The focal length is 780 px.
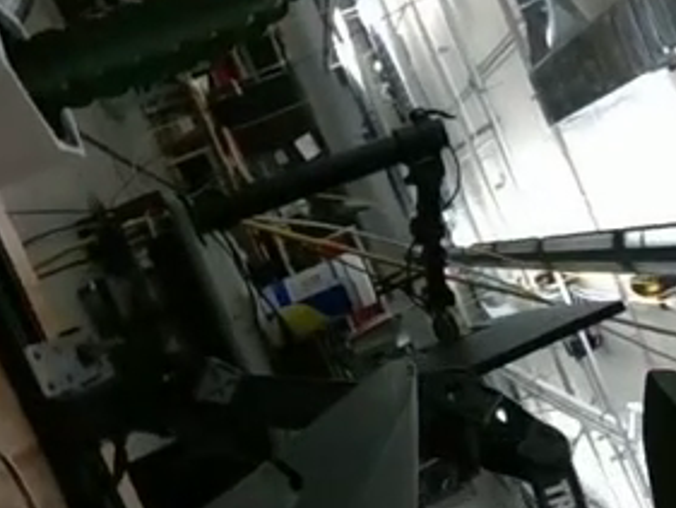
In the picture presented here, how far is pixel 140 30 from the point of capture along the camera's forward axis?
660 millimetres

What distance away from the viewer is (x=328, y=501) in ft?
0.222

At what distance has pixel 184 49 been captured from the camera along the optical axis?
66.4 centimetres

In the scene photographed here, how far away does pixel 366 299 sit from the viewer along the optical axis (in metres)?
1.525

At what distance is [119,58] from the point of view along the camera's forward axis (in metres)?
0.669

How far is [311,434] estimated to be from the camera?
0.082 m

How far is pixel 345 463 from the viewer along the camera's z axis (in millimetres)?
75

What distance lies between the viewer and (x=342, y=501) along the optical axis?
68 millimetres
